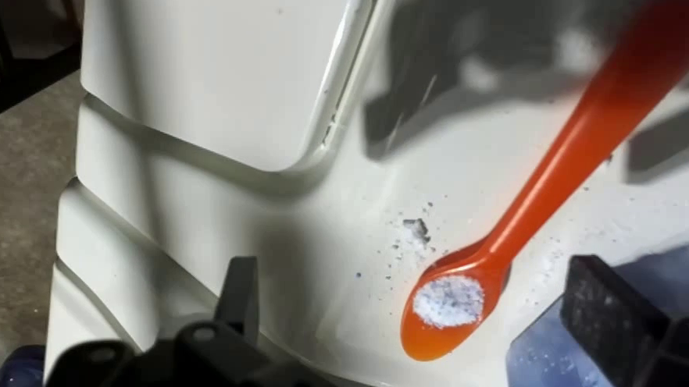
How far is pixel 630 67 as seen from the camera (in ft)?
0.557

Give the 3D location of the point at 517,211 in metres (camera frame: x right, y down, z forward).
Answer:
(0.059, 0.006, 0.202)

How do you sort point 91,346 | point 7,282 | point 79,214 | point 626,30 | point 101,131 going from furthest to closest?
point 7,282, point 79,214, point 101,131, point 626,30, point 91,346

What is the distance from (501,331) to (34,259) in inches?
61.16

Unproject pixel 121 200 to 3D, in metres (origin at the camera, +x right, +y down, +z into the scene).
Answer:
(-0.119, 0.004, 0.298)

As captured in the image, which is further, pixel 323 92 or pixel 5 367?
pixel 5 367

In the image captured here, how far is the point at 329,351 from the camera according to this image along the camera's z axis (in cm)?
27.1

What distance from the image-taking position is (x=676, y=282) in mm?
228

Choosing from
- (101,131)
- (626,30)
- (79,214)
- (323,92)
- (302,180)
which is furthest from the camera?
(79,214)

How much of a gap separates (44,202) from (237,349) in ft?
4.820

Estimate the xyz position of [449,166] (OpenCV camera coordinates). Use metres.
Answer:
(0.037, -0.009, 0.205)

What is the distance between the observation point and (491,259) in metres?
0.214

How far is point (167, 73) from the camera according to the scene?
0.795 ft

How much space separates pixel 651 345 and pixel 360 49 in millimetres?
123

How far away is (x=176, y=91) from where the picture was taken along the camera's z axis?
0.244 m

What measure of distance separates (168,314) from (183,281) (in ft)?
0.076

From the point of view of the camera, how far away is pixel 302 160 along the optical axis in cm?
22.6

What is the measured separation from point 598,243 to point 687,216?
0.030 meters

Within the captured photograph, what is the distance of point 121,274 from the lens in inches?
12.29

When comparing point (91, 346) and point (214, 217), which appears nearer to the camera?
point (91, 346)

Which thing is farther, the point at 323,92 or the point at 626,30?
the point at 323,92

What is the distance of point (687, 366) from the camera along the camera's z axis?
10.0 cm

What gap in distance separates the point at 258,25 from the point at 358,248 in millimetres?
94
